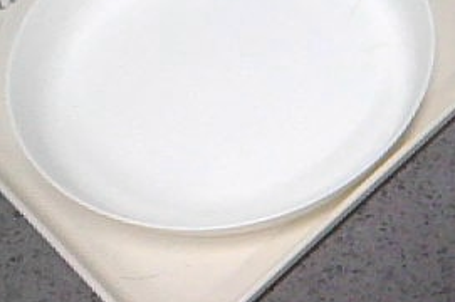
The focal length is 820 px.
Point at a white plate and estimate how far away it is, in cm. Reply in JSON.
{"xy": [225, 62], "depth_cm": 37.1}
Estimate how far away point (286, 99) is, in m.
0.358
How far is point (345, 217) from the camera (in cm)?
32.8
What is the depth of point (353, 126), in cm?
34.7
